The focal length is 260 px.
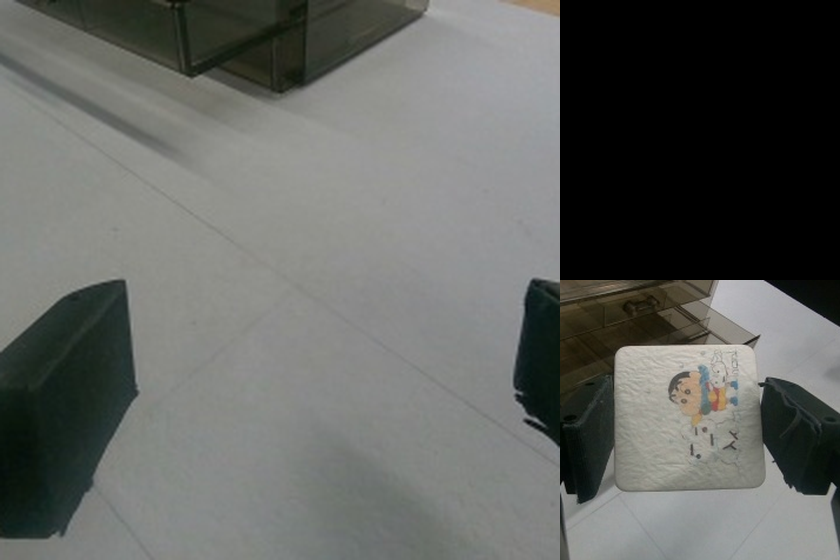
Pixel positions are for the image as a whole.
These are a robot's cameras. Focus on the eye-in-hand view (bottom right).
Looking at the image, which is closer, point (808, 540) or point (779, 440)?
point (779, 440)

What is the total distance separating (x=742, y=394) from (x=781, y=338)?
37.9 cm

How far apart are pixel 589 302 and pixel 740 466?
0.165m

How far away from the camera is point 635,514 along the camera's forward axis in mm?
193

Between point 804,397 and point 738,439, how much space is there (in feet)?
0.097

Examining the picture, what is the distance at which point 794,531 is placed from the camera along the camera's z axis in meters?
0.230

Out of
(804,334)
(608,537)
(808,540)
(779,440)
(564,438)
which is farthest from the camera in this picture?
(804,334)

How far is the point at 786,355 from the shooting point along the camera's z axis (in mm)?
417

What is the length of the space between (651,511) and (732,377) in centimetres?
13.5

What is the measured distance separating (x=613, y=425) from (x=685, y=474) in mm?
35

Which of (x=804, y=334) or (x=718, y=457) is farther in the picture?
(x=804, y=334)

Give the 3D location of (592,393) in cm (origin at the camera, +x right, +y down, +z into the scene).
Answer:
(-3.9, -1.0, 8.8)

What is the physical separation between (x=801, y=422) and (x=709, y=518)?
151mm

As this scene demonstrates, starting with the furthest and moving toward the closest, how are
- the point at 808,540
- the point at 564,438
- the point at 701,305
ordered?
the point at 701,305, the point at 808,540, the point at 564,438

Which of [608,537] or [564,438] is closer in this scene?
[564,438]

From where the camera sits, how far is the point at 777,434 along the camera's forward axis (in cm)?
10.0

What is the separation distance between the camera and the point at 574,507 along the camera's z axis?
18.0 cm

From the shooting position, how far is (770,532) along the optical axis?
0.221 m

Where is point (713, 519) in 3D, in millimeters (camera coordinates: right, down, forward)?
(11, 82, 211)

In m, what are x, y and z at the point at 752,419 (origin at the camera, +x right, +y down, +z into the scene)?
(0.022, 0.000, 0.111)

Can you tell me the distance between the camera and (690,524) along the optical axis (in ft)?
0.664

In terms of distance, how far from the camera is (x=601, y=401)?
8.9 centimetres

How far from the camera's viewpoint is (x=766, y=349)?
16.13 inches
